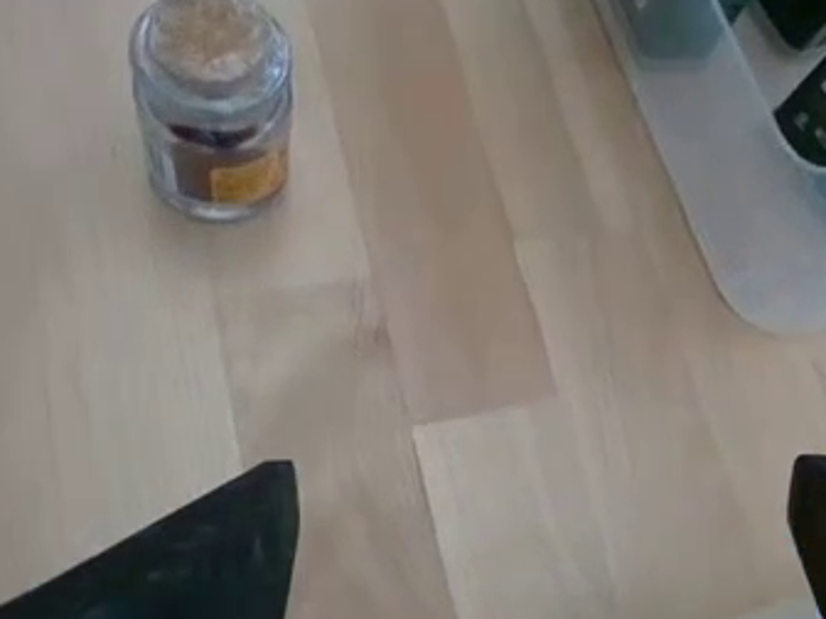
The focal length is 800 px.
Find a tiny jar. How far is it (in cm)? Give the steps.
Position in the image: (207, 40)
Endpoints: (136, 101), (291, 101)
Span in pixels = 291 - 136 = 155 px
Physical span ~ 3.8 cm
Depth = focal length * physical span / span in pixels = 800 * 3.8 / 155 = 19.6 cm
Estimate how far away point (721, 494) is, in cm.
24.5
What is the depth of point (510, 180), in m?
0.269
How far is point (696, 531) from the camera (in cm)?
23.9
